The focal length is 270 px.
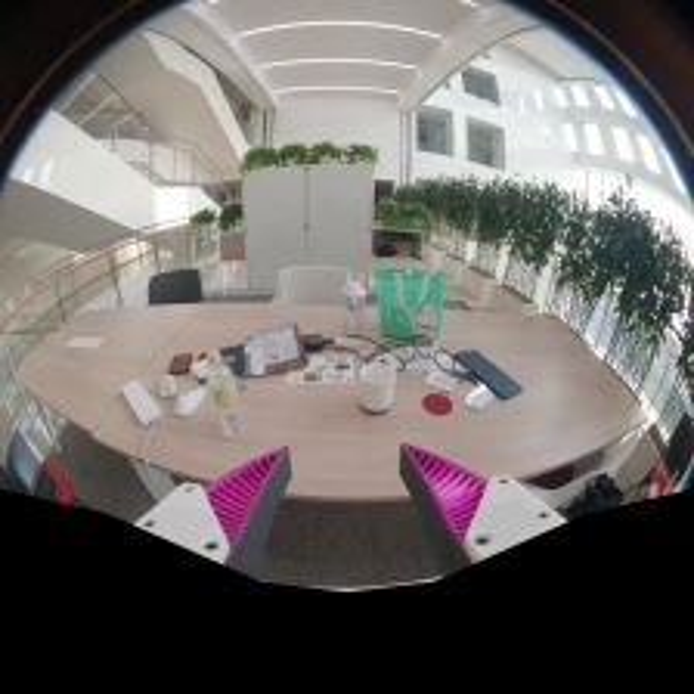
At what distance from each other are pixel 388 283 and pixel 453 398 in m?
0.476

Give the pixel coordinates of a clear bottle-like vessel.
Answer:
[221, 395]

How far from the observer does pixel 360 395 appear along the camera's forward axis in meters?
0.693

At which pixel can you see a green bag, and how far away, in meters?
(410, 302), 0.975 meters

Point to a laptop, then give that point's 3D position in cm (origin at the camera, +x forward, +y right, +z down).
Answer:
(274, 351), at (90.1, -24.9, 2.0)

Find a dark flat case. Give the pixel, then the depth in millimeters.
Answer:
[487, 376], 817 millimeters

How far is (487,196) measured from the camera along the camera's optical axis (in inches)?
122.19

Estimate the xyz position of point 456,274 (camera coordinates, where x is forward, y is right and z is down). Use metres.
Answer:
(4.106, 1.805, -1.179)

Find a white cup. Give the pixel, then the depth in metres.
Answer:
[376,388], 0.648 metres

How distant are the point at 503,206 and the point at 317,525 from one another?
3.952 m

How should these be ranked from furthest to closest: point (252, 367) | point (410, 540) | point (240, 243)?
point (240, 243) > point (410, 540) > point (252, 367)

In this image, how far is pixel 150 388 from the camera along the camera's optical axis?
2.313ft

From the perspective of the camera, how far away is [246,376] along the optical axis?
2.667ft

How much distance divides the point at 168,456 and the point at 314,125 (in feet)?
30.267

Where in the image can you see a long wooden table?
(311,441)

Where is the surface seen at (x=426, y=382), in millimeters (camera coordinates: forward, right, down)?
(810, 243, 114)

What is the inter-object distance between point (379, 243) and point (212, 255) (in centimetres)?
250.3

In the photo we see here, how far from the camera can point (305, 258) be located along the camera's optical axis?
322.9cm

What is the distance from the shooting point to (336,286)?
1.397 metres

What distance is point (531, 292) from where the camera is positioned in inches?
107.10

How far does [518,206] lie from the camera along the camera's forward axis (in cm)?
255.8

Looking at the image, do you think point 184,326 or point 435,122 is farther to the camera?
point 435,122

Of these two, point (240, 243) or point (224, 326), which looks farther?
point (240, 243)
